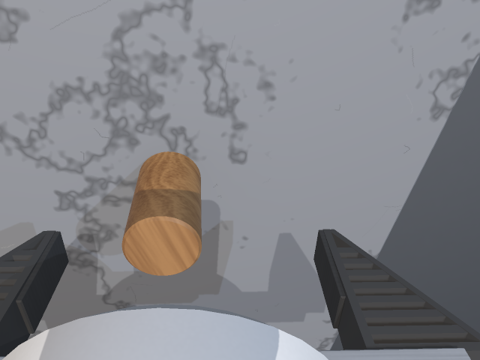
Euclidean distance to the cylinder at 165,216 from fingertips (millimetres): 16
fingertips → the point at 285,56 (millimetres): 73
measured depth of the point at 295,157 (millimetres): 159
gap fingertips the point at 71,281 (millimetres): 91
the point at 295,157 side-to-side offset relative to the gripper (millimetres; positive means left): -40
